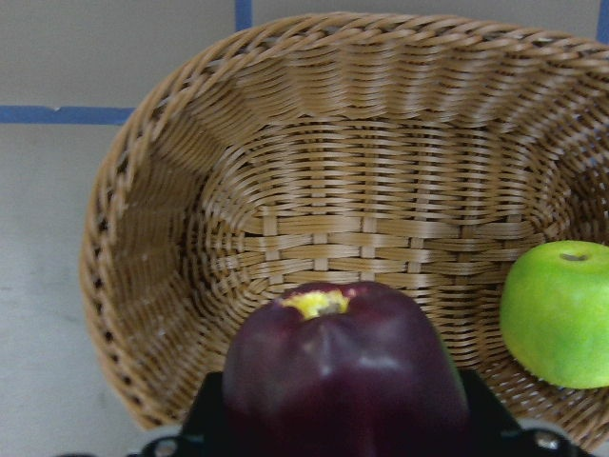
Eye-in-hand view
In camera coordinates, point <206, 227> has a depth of 0.273 m.
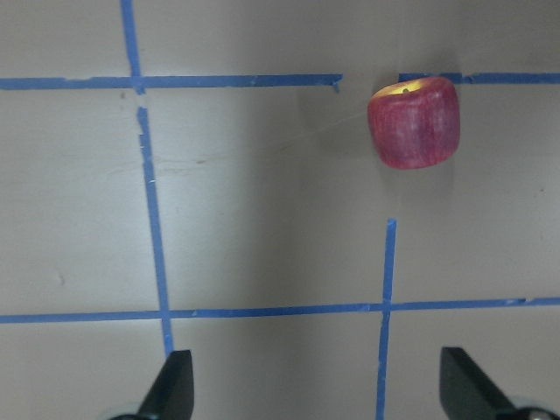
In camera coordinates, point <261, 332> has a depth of 0.451 m.
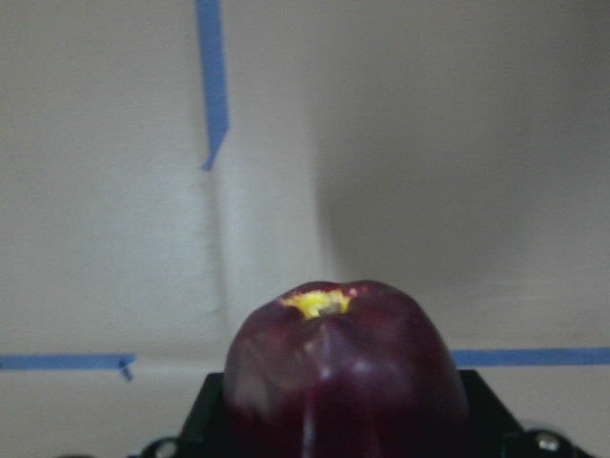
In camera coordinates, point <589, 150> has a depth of 0.181 m.
